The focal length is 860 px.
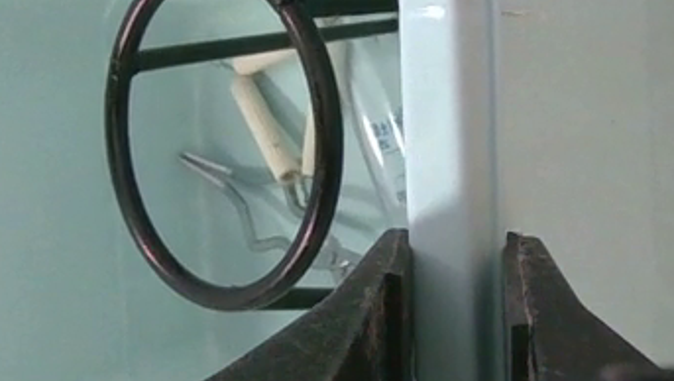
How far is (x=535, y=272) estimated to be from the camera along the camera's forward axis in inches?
4.57

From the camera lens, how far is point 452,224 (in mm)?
127

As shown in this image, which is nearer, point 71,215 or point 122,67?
point 122,67

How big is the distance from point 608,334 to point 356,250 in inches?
9.87

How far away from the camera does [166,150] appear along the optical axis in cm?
40.5

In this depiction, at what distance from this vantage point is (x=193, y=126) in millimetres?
409

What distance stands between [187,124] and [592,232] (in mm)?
258

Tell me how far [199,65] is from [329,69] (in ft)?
0.80

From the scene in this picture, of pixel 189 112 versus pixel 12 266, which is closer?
pixel 12 266

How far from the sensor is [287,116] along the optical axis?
364 mm

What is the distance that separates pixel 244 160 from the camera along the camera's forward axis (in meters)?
0.39

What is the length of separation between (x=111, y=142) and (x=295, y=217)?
0.14 metres

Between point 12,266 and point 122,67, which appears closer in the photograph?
point 122,67

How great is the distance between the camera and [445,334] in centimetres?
12.9

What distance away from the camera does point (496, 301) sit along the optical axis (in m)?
0.13

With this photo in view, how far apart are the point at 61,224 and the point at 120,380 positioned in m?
0.07

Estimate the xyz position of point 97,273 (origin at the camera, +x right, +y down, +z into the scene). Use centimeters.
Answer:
(-9.9, 3.5, 39.0)

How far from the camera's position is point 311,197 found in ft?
0.58

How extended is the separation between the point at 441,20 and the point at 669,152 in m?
0.13

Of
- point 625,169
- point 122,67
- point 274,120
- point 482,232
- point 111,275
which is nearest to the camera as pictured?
point 482,232

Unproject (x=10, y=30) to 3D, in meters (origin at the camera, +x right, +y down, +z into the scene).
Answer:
(-0.125, -0.063, 0.359)

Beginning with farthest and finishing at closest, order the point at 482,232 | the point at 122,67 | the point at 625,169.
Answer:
1. the point at 122,67
2. the point at 625,169
3. the point at 482,232

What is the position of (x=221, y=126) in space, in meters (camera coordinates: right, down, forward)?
(-0.050, -0.029, 0.399)
